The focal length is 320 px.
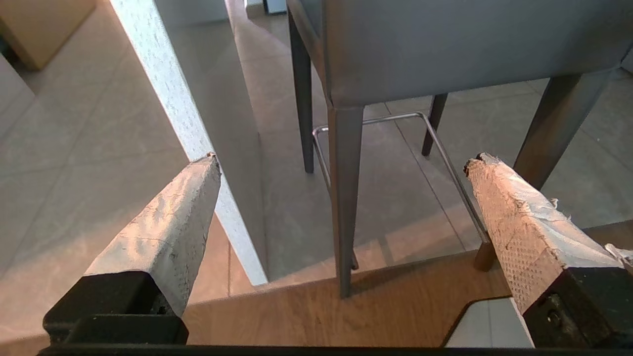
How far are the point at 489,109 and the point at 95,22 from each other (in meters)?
2.460

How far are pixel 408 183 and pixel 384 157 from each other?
13.5cm

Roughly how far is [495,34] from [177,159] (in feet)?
3.505

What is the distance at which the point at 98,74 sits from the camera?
162.8cm

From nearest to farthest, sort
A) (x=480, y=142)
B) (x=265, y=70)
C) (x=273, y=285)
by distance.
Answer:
(x=273, y=285) → (x=480, y=142) → (x=265, y=70)

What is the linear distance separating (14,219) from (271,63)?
3.845ft

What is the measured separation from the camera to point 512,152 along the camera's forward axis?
42.09 inches

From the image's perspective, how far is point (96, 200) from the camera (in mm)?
1034

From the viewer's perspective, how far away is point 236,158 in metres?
0.634

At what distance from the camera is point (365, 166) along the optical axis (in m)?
1.071

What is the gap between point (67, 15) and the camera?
77.61 inches

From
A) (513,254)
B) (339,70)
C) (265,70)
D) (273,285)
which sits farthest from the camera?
(265,70)

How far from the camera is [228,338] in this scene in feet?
2.376

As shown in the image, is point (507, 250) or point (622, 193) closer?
point (507, 250)

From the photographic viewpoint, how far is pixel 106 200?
3.394 feet

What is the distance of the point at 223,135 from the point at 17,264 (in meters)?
0.828

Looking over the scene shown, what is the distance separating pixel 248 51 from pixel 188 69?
1.422 metres

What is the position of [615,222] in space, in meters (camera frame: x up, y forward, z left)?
(-0.112, 0.860, -0.811)

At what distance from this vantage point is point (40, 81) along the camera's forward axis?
1.609 metres

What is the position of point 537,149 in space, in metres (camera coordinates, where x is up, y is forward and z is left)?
(0.052, 0.516, -0.357)

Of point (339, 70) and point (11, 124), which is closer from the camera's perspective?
point (339, 70)

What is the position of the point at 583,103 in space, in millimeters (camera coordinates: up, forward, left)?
(108, 437, -367)

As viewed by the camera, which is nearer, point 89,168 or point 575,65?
point 575,65
